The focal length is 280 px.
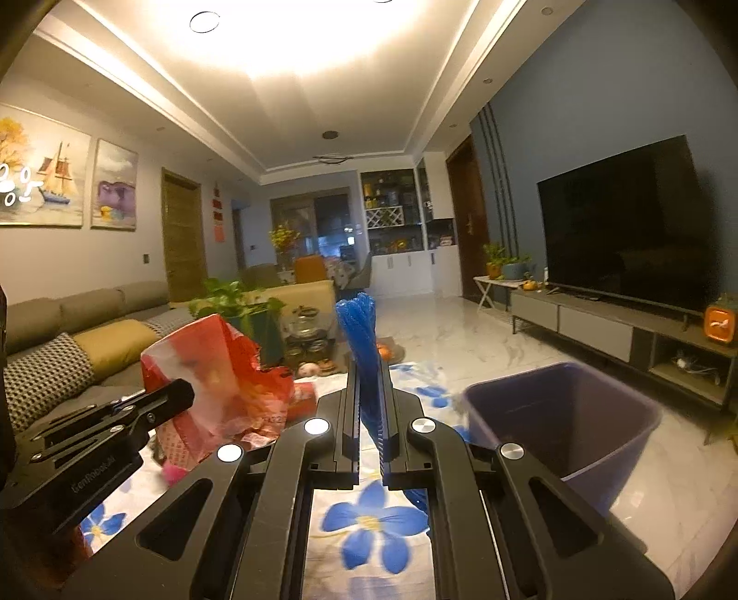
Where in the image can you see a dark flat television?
[623,222]

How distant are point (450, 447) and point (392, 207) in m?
5.238

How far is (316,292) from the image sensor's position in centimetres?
228.5

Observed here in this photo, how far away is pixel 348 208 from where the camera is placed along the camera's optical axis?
5063mm

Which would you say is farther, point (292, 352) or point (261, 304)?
point (292, 352)

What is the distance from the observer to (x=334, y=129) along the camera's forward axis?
343.0cm

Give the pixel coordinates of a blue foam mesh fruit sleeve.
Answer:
(362,333)

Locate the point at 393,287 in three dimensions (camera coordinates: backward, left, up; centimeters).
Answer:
(-512.4, -46.6, 27.9)

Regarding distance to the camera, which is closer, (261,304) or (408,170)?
(261,304)

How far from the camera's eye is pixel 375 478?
0.259 meters

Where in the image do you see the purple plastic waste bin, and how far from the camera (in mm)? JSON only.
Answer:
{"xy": [572, 416], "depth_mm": 361}

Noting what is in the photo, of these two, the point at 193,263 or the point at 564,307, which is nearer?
the point at 564,307

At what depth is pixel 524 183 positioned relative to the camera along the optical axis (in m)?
2.254

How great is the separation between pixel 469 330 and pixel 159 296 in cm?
288.5

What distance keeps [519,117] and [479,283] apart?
6.492 feet

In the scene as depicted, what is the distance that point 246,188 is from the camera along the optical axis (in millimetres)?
4616

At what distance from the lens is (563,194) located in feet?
5.148

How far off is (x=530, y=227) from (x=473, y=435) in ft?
8.611

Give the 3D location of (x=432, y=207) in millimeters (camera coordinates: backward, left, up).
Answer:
(-4417, -1075, 1570)

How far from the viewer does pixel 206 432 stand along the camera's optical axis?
0.445ft
